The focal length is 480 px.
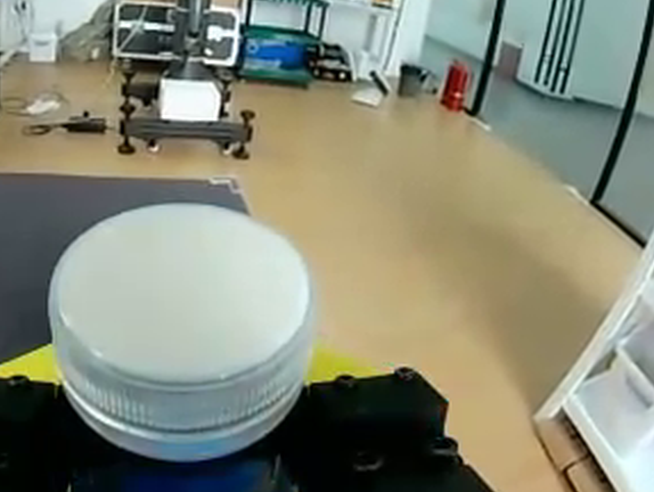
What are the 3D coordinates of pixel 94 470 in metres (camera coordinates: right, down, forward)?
(-0.042, 0.047, 0.080)

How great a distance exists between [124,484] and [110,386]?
0.098 ft

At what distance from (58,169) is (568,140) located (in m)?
3.386

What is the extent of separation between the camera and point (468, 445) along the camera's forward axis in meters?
1.327

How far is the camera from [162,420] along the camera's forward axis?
2.60 inches

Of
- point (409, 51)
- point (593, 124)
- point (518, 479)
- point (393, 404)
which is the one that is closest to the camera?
point (393, 404)

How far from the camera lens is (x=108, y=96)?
109.18 inches

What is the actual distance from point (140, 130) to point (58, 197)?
1.877 meters

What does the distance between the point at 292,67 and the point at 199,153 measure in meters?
1.850

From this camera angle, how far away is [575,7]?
2.962 m

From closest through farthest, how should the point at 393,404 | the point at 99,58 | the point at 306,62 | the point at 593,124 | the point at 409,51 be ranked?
the point at 393,404 → the point at 593,124 → the point at 99,58 → the point at 306,62 → the point at 409,51

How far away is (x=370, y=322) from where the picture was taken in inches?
67.23

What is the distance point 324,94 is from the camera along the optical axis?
377.7 cm

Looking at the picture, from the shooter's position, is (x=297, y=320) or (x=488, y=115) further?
(x=488, y=115)

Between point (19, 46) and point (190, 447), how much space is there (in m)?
4.172

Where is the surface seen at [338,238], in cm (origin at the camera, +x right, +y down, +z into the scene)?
(4.9, -3.4, 209.4)

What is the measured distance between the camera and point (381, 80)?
3971 mm

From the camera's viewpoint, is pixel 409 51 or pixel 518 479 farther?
pixel 409 51

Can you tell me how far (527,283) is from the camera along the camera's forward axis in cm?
211.1

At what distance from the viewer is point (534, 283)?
213.0cm

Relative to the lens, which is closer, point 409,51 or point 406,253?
point 406,253

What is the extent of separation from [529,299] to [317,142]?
62.67 inches

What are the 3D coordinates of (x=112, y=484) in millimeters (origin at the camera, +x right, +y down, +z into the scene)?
(-38, 48, 79)
